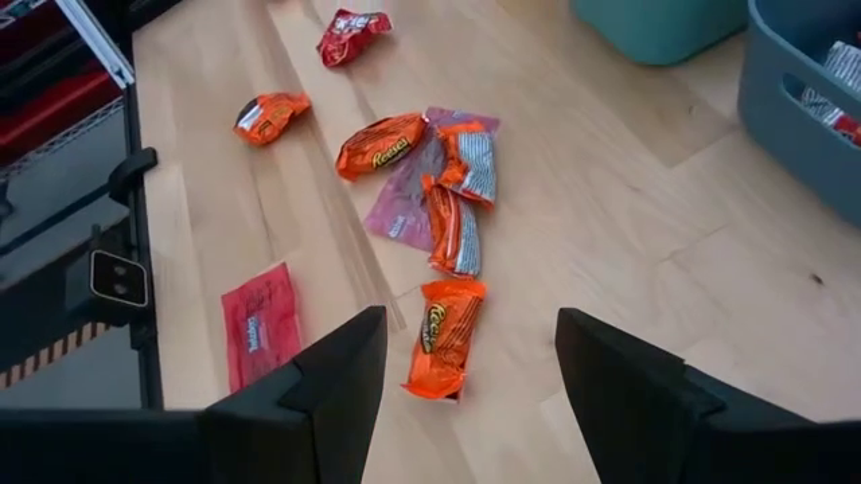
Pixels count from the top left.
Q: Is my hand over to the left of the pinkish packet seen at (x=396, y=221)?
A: no
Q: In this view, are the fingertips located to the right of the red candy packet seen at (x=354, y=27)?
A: yes
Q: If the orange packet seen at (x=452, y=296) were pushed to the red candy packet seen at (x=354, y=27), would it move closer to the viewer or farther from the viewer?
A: farther
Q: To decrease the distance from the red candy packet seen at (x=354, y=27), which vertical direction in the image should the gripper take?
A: up
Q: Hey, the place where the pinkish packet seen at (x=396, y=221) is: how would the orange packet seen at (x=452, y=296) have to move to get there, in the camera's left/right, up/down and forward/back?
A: 3.7 centimetres to the left, 4.7 centimetres up, 5.0 centimetres forward
